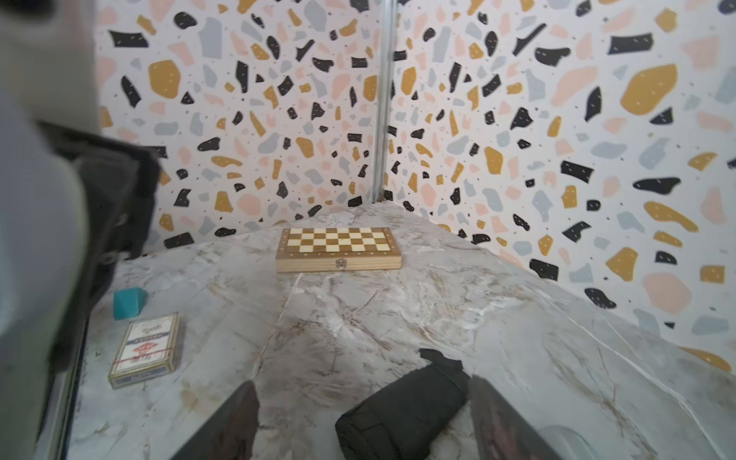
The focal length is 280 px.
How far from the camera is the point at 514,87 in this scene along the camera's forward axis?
1.878 feet

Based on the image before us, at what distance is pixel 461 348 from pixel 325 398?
19.7 cm

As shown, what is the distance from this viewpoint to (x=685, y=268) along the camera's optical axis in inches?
17.01

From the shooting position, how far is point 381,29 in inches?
30.35

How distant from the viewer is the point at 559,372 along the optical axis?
0.37m

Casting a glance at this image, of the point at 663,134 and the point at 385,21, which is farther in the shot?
the point at 385,21

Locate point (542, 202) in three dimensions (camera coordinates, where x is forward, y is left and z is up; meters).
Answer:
(0.573, -0.351, 0.051)

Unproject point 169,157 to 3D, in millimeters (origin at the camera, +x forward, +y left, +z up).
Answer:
(596, 422, 144)

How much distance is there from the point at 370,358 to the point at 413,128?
0.61 meters

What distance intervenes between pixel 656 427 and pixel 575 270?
10.98 inches

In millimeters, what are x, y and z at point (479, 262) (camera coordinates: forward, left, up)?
(606, -237, -66)

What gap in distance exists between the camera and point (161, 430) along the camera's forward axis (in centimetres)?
27.9

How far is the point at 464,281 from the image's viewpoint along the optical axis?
539 mm

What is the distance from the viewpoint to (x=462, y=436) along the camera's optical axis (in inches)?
11.62

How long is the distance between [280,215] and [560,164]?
0.66 m

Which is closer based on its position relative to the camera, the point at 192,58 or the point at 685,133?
the point at 685,133

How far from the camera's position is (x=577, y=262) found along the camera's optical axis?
54.4 centimetres

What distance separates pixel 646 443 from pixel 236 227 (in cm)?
79.6

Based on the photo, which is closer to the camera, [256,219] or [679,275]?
[679,275]

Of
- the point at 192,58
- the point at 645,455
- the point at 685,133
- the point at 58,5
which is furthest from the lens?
the point at 192,58

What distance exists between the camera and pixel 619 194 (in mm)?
477

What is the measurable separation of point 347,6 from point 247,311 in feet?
2.32

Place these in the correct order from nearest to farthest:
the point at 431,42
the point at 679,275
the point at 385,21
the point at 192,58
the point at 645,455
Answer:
the point at 645,455 < the point at 679,275 < the point at 192,58 < the point at 431,42 < the point at 385,21
